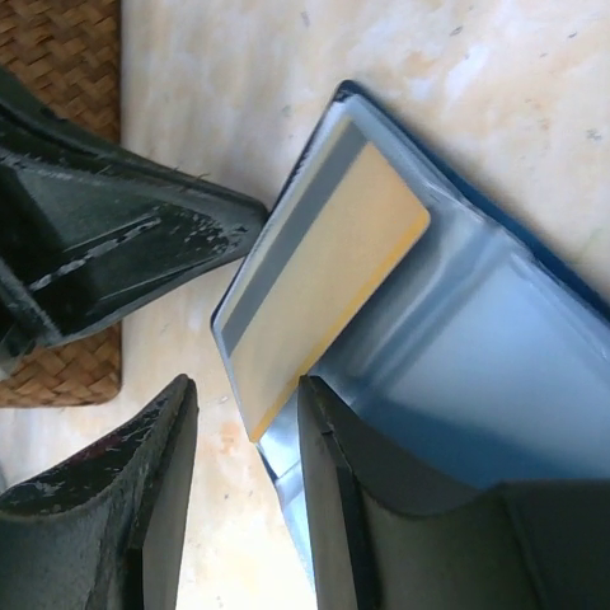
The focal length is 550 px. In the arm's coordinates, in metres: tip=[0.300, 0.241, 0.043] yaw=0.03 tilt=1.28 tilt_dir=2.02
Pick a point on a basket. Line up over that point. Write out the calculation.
Basket: at (52, 38)
Going straight down, the gripper lands at: (330, 388)
Error right in the picture ≈ -0.162 m
Error up in the picture ≈ 0.196 m
Picture right, in the arm's axes = (cos(yaw), sin(yaw)) = (cos(0.03), sin(0.03)) = (1.000, 0.030)
Picture up, in the arm's axes = (-sin(yaw), cos(yaw)) = (-0.030, 1.000)
Move = error right × picture right + error up × picture up = -0.162 × (1.000, 0.030) + 0.196 × (-0.030, 1.000) = (-0.168, 0.191) m
Goal = tip + move = (0.300, 0.241) + (-0.168, 0.191) = (0.132, 0.432) m
Length of the move = √((-0.168)² + 0.191²) = 0.254 m
Lined up before moving (within 0.02 m)? 0.254 ≥ 0.02, so no
